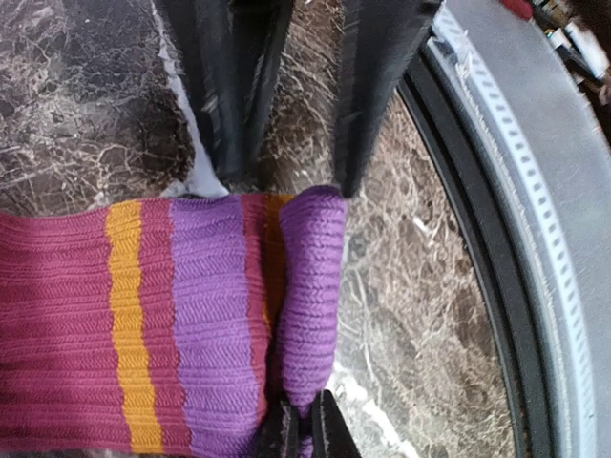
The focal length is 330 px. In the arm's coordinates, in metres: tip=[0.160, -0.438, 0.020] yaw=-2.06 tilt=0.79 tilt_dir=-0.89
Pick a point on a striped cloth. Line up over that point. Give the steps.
Striped cloth: at (140, 305)
Where the gripper would land: (295, 398)
Error right in the image ≈ -0.050 m
Error up in the image ≈ 0.029 m
Image right, in the arm's axes = (cos(yaw), sin(yaw)) = (cos(-2.06), sin(-2.06)) = (-0.470, -0.883)
Image up, in the arm's axes = (-sin(yaw), cos(yaw)) = (0.883, -0.470)
Move = error right × image right + error up × image up = -0.050 × (-0.470, -0.883) + 0.029 × (0.883, -0.470) = (0.049, 0.031) m
Target = tip + move = (0.160, -0.438) + (0.049, 0.031) = (0.209, -0.407) m
Length of the move = √(0.049² + 0.031²) = 0.058 m
Lined up already (within 0.02 m)? 0.058 ≥ 0.02, so no
